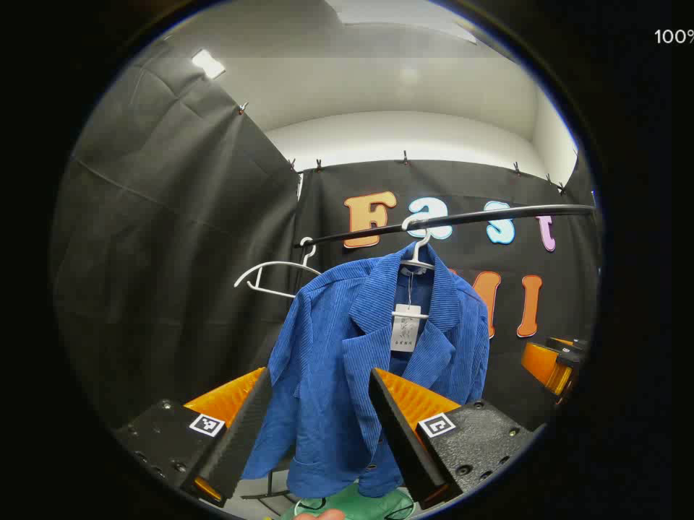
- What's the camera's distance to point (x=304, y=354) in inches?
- I'd estimate 12.4 inches.
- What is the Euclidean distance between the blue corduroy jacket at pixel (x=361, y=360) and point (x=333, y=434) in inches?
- The distance is about 6.4 inches.
